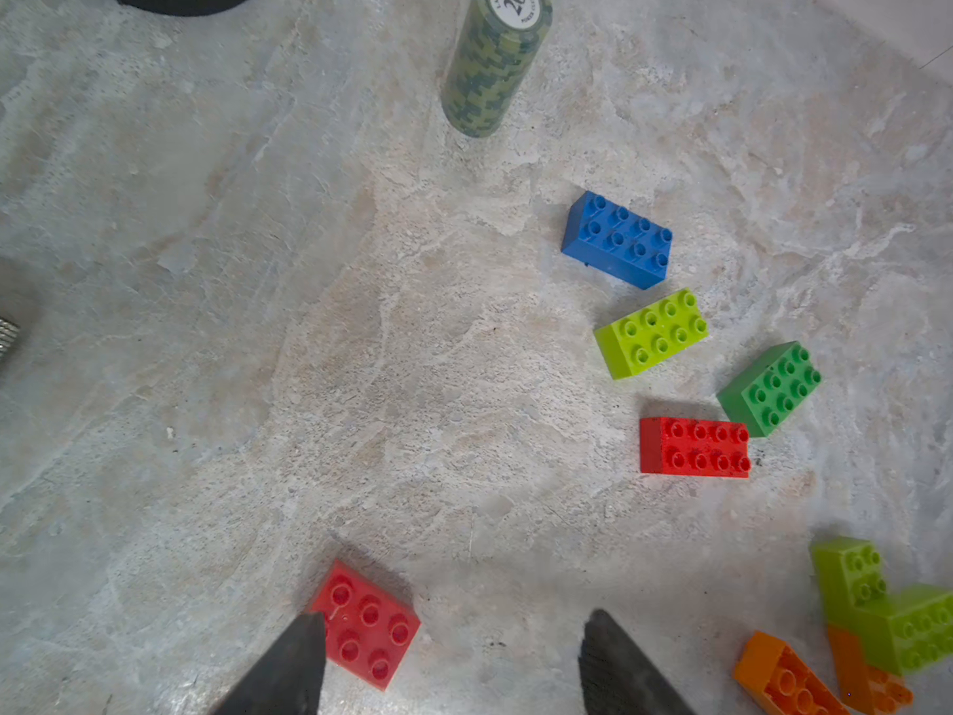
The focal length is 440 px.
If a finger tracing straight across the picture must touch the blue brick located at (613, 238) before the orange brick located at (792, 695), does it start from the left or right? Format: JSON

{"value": "left"}

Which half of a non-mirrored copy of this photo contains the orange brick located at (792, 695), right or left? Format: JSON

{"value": "right"}

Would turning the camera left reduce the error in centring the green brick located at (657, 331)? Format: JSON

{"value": "no"}

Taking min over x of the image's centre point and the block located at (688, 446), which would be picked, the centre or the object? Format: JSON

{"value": "the centre"}

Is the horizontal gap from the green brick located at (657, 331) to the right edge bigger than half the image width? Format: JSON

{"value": "no"}

